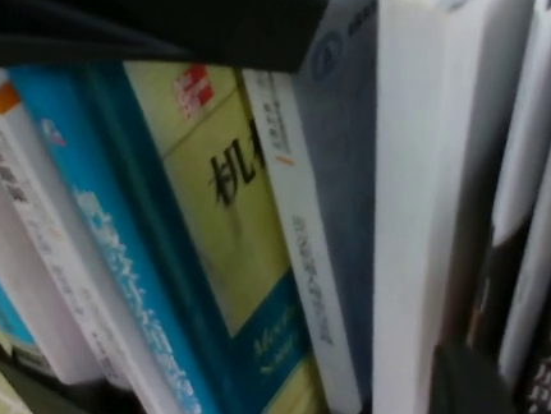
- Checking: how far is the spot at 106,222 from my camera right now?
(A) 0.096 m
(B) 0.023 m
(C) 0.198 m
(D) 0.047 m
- (C)
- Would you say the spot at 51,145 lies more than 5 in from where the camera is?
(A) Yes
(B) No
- (A)
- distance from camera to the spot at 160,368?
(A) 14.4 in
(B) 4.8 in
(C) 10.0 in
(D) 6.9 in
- (C)
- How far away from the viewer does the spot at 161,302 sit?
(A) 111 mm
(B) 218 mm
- (B)
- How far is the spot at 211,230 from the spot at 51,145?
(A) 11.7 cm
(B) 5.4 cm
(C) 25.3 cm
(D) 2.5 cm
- (B)
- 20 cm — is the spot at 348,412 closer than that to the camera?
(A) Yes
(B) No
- (B)
